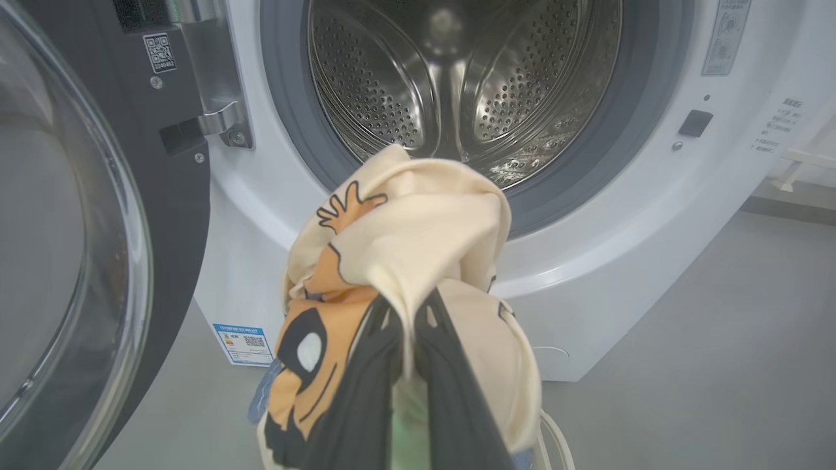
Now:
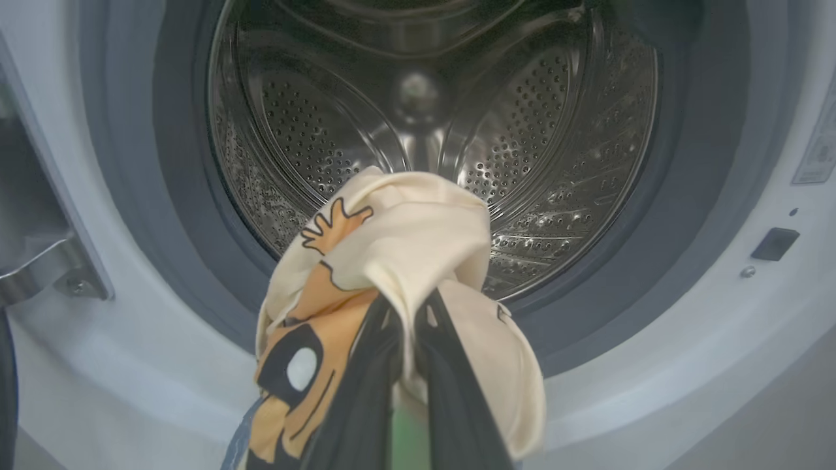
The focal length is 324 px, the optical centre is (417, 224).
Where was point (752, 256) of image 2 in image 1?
[679, 132]
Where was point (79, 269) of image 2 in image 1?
[240, 124]
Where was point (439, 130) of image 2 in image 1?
[462, 61]
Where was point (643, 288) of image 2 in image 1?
[599, 158]
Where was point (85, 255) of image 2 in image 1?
[245, 114]
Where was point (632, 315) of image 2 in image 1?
[591, 179]
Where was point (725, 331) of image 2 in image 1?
[664, 197]
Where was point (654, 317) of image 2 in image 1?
[607, 181]
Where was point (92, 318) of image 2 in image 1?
[239, 163]
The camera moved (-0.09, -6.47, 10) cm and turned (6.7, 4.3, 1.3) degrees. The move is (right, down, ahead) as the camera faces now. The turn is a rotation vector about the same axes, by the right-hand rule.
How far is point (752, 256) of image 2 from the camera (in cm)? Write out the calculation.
Match in image 1: (679, 132)
Lens distortion: too large to triangulate
Estimated depth ≈ 17.4 cm
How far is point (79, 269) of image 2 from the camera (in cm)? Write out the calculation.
Match in image 1: (240, 124)
Lens distortion: too large to triangulate
Estimated depth ≈ 13.9 cm
